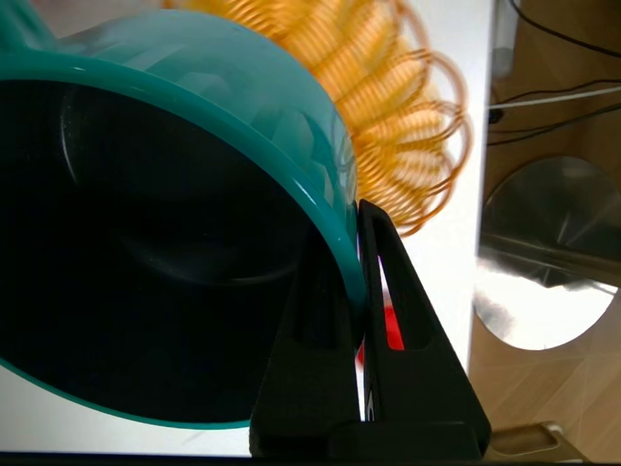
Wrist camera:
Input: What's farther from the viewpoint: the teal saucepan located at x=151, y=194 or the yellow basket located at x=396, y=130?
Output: the yellow basket
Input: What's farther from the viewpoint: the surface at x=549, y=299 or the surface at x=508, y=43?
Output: the surface at x=549, y=299
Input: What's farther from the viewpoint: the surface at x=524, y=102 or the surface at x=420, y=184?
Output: the surface at x=524, y=102
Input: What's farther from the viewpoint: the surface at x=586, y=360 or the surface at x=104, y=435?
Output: the surface at x=586, y=360
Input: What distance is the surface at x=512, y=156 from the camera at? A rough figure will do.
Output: Close to 114 cm.
